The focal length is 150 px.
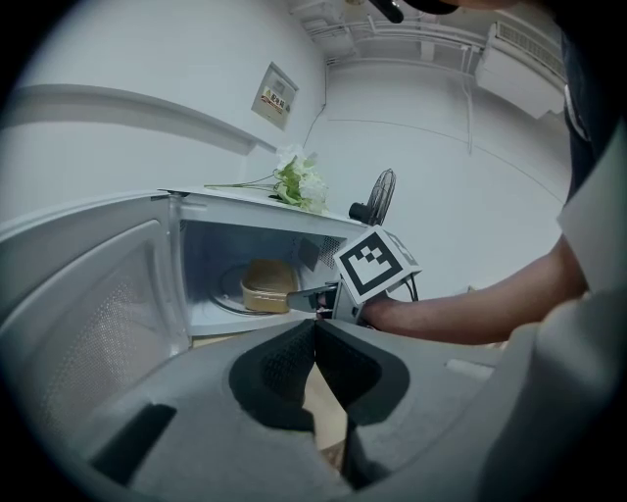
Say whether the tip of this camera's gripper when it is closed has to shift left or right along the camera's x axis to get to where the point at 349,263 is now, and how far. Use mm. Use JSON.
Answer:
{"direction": "right", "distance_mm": 35}

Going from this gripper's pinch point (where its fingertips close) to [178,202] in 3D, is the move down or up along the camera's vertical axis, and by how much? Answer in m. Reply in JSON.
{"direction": "up", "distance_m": 0.106}

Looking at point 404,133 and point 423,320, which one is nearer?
point 423,320

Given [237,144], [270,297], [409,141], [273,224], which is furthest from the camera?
[409,141]

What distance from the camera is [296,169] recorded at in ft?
0.783

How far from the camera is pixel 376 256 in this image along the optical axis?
159 millimetres

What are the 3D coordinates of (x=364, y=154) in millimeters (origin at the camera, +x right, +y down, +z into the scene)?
(561, -1026, 1419)

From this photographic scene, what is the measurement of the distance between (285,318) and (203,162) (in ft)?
4.168

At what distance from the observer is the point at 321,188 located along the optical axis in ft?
0.786

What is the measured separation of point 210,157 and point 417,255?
2.093 metres

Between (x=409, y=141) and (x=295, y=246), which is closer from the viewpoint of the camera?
(x=295, y=246)

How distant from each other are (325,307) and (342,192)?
1602mm

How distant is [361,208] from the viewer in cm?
114.4

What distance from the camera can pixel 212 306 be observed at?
253 millimetres

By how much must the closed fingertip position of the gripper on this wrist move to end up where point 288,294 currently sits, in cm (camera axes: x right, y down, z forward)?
(-4.9, 2.3, 12.4)

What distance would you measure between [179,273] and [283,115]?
1693mm

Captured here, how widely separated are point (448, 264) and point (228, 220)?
72.30 inches

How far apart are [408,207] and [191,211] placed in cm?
165.7

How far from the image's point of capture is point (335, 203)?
1.653 m

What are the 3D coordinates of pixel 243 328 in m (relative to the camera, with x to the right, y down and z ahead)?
(-0.137, 0.159, 0.254)

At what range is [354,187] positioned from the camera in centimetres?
153.3

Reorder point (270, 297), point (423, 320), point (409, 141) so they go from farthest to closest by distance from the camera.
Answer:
1. point (409, 141)
2. point (270, 297)
3. point (423, 320)

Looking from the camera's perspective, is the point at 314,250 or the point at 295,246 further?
the point at 295,246

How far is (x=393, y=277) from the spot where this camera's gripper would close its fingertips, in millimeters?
85

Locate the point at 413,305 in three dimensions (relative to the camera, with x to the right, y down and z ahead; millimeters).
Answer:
(119, 68, 151)

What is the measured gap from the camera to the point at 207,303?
0.254 meters

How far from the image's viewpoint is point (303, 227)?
23.4 cm
